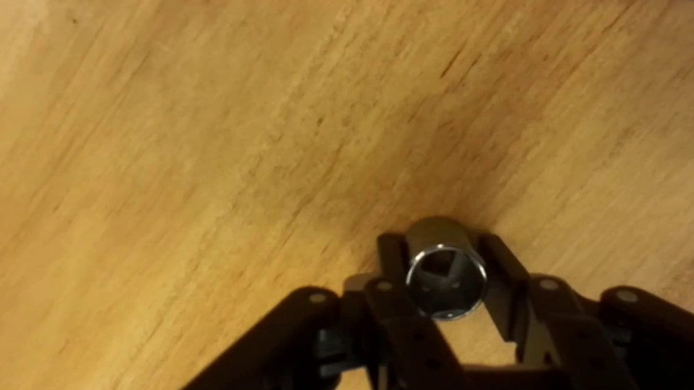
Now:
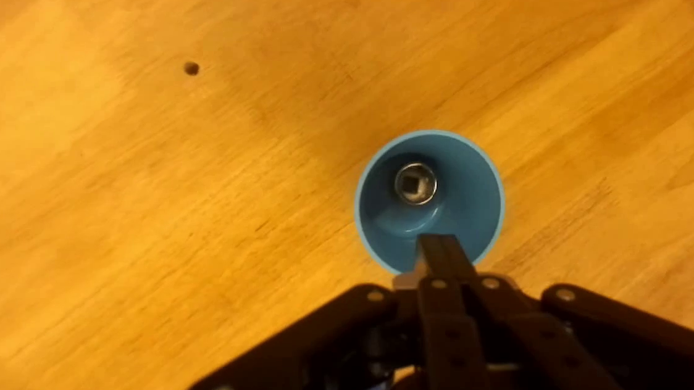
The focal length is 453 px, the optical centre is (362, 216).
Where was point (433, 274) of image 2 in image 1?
on the gripper
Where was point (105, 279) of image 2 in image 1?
[189, 252]
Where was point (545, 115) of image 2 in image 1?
out of view
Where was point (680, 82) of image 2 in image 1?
out of view
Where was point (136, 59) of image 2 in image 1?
out of view
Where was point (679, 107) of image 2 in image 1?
out of view
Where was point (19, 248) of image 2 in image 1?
[35, 239]
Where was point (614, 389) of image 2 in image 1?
on the gripper
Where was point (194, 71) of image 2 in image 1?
out of view
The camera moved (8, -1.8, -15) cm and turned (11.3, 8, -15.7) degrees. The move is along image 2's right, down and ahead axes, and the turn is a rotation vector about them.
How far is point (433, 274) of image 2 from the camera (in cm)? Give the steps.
Same point in image 1: it moves with the camera, so can't triangulate
Depth ≈ 13.5 cm
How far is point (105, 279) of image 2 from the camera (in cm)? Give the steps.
Same point in image 1: (189, 252)
Lens distortion: small
Corrected for the turn = (189, 252) rotated by (-11.3, -8, 15.7) degrees = (90, 286)
Disparity in x = 90 - 105 = -15 px
Pixels from centre = 90 - 362 = -272 px
Depth = (focal length * move right - pixels from centre * move ahead) / disparity = (453 * 8 - (-272) * (-15)) / (-15) = (3624 - 4080) / (-15) = -456 / (-15) = 30.4 cm
